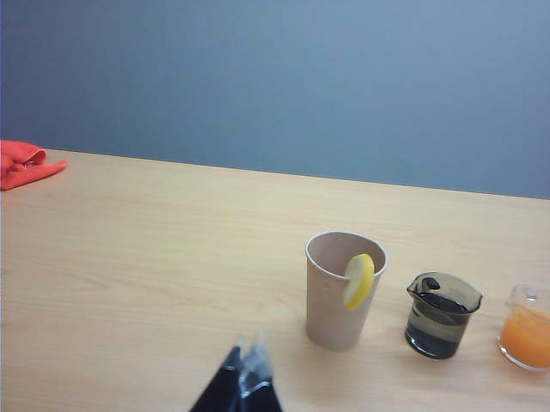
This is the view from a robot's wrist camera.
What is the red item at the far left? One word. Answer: Cloth
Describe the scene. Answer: A pale wooden table stands against a plain blue-grey background. On its right side are a light-colored cup with a yellow slice on its rim, a small glass container of dark liquid and a clear container of orange liquid. A red cloth lies at the far left, and the dark gripper tip shows at the bottom.
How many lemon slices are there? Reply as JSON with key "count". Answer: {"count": 1}
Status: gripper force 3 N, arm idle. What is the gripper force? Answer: The gripper force is 3 N.
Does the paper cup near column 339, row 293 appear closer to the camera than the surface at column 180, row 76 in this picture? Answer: Yes.
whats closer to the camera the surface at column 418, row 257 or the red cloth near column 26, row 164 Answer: The surface at column 418, row 257.
